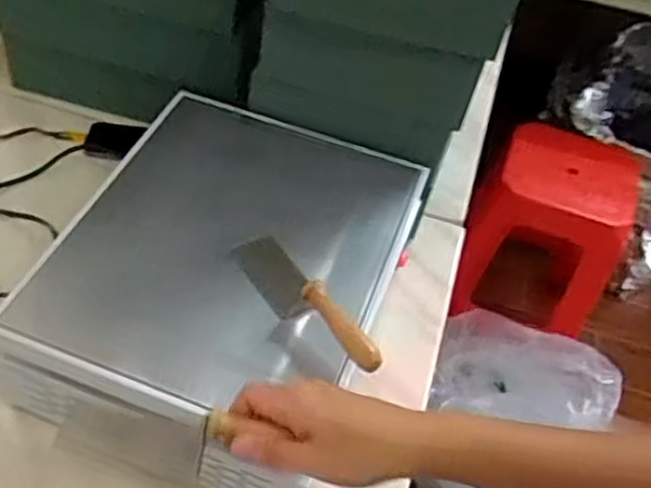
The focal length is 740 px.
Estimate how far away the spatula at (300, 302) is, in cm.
66.9
